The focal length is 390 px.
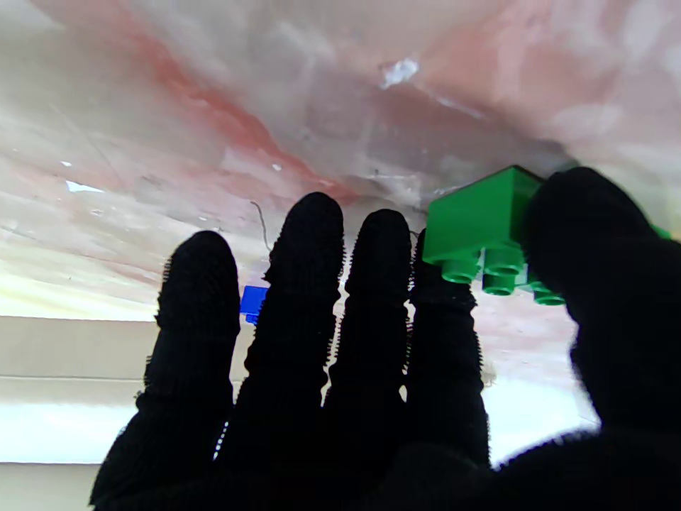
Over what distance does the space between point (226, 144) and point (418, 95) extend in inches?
2.27

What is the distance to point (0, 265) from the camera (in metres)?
0.362

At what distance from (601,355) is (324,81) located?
7.3cm

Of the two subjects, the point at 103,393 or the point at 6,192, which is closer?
the point at 6,192

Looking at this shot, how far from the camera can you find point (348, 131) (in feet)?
0.319

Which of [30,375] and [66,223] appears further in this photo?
[30,375]

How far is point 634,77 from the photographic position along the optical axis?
6.9cm

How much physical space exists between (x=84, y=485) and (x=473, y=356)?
0.408m

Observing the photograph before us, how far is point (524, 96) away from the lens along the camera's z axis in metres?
0.078

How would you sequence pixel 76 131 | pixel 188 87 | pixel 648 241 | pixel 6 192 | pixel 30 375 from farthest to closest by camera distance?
pixel 30 375 > pixel 6 192 > pixel 76 131 > pixel 188 87 > pixel 648 241

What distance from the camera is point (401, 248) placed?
0.109 m

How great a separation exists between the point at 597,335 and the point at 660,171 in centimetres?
5.7

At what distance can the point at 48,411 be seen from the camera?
372mm

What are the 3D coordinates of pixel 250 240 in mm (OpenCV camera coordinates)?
(-42, -7, 184)

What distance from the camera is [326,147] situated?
0.345 feet

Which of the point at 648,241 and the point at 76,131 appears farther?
the point at 76,131

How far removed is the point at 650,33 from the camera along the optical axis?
2.40 inches

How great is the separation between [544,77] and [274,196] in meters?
0.090

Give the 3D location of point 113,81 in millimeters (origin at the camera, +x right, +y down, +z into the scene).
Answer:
(-55, -43, 95)

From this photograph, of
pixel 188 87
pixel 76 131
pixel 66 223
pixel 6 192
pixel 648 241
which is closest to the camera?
pixel 648 241

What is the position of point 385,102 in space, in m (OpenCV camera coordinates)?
(0.010, -0.034, 0.086)

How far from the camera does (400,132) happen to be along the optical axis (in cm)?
9.4
